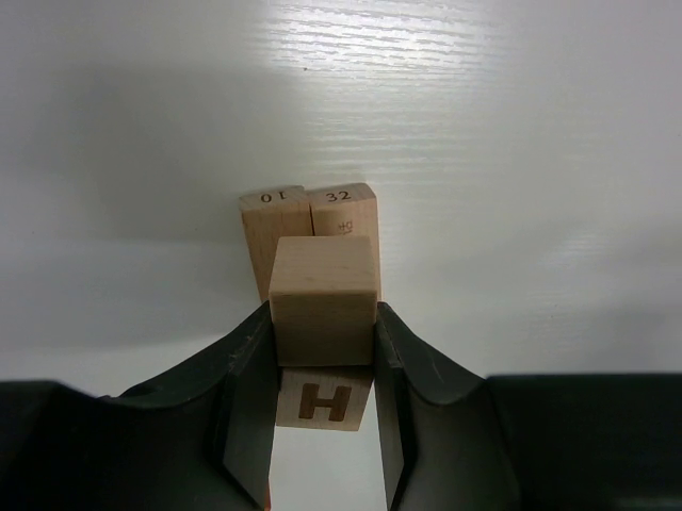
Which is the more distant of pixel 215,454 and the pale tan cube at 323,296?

That would be the pale tan cube at 323,296.

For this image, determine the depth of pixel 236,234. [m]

Depth: 0.162 m.

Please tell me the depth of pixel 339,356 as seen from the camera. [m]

That's 0.124 m.

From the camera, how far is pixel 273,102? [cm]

I'd say 14.1 cm.

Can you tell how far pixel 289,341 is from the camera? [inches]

Its depth is about 4.8 in.

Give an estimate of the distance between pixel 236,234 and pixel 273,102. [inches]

I'd say 2.0 in.

